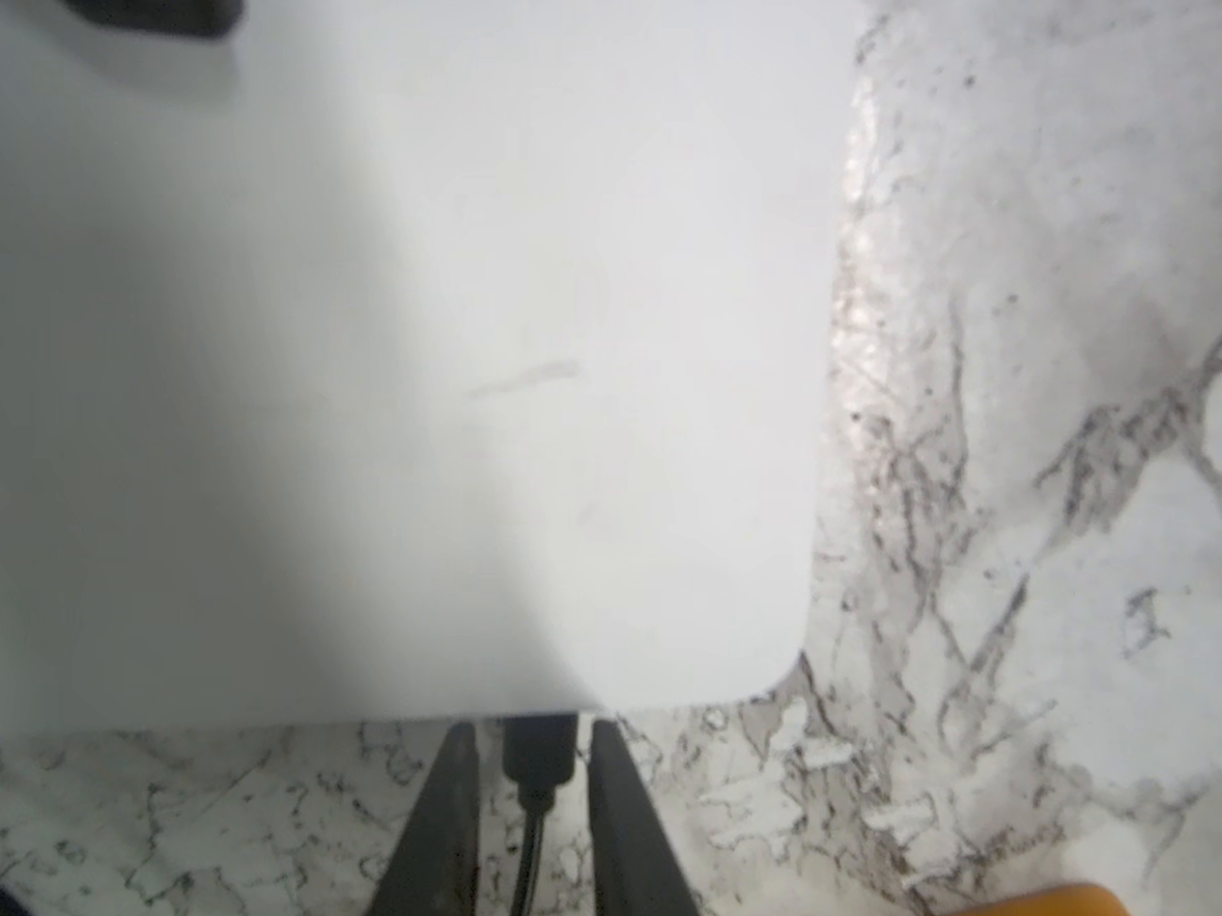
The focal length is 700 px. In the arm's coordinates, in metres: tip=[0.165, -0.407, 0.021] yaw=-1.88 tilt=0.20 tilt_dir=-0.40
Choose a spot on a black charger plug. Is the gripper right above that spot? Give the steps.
Black charger plug: at (541, 752)
Going straight down, the gripper lands at: (516, 755)
Error right in the image: about 0.004 m
Error up in the image: about 0.000 m
Image right, in the arm's axes = (cos(yaw), sin(yaw)) = (cos(-1.88), sin(-1.88)) = (-0.304, -0.953)
Image up, in the arm's axes = (-sin(yaw), cos(yaw)) = (0.953, -0.304)
Move = error right * image right + error up * image up = 0.004 * (-0.304, -0.953) + 0.000 * (0.953, -0.304) = (-0.001, -0.004) m
New position = tip + move = (0.165, -0.407) + (-0.001, -0.004) = (0.164, -0.411) m
Length of the move = sqrt((-0.001)^2 + (-0.004)^2) = 0.004 m
Lined up (within 0.02 m)? 0.004 < 0.02, so yes
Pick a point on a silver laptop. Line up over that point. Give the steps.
Silver laptop: at (144, 378)
Going straight down, the gripper lands at: (516, 755)
Error right in the image: about -0.040 m
Error up in the image: about 0.052 m
Image right, in the arm's axes = (cos(yaw), sin(yaw)) = (cos(-1.88), sin(-1.88)) = (-0.304, -0.953)
Image up, in the arm's axes = (-sin(yaw), cos(yaw)) = (0.953, -0.304)
Move = error right * image right + error up * image up = -0.040 * (-0.304, -0.953) + 0.052 * (0.953, -0.304) = (0.062, 0.022) m
New position = tip + move = (0.165, -0.407) + (0.062, 0.022) = (0.227, -0.385) m
Length of the move = sqrt(0.062^2 + 0.022^2) = 0.066 m
Lined up before the move (within 0.02 m)? 0.066 >= 0.02, so no
